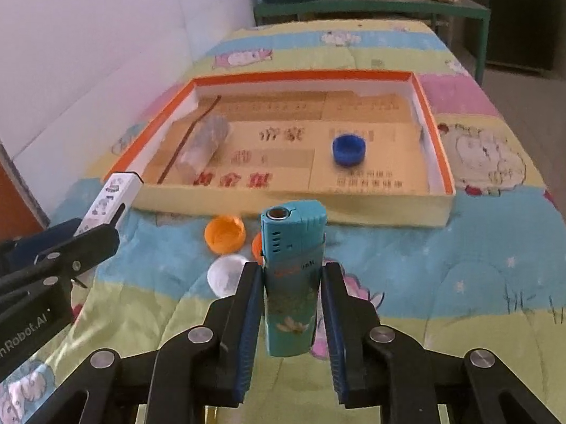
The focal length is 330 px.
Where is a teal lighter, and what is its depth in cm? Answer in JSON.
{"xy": [293, 227], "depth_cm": 10.9}
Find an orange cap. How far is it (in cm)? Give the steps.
Location: (225, 234)
Opposite edges: (205, 241), (244, 228)
Apparent span = √((244 − 205)² + (241 − 228)²) = 41 px
Physical span ≈ 3.1 cm
Distance = focal length × physical span ÷ apparent span = 330 × 3.1 ÷ 41 = 25.0 cm
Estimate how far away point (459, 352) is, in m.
0.157
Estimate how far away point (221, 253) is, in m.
0.233
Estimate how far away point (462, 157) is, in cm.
29.1
